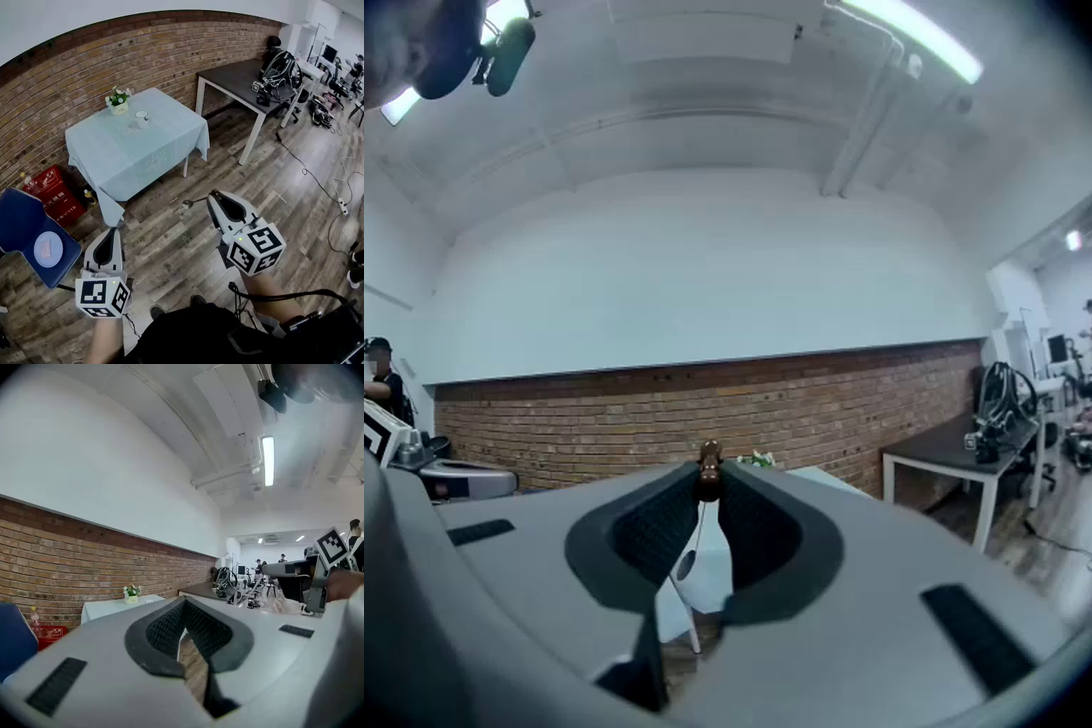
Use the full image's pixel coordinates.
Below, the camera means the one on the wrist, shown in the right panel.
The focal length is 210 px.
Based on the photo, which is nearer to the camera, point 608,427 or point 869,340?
point 608,427

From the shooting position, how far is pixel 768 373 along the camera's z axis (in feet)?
4.18

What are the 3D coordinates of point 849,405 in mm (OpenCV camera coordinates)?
(784, 269, 1289)

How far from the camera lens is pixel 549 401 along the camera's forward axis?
109.9 centimetres

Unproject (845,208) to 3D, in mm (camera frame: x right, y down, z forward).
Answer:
(1007, -1288, 1457)

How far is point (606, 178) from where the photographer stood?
50.72 inches

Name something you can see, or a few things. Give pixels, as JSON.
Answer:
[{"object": "spoon", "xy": [708, 465]}]

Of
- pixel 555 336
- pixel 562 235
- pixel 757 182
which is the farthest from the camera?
pixel 757 182

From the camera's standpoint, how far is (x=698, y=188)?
1337 millimetres

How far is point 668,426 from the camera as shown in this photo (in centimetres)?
115.9

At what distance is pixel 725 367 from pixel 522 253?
5.850ft

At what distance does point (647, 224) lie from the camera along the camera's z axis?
1.23m

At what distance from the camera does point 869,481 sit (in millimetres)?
1209

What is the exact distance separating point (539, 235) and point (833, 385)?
7.923ft

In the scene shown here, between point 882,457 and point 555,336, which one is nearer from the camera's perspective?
point 555,336

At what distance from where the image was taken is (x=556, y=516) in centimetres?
4.0

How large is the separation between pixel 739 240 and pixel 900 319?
123.4 cm

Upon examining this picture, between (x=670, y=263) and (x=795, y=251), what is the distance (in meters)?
0.82
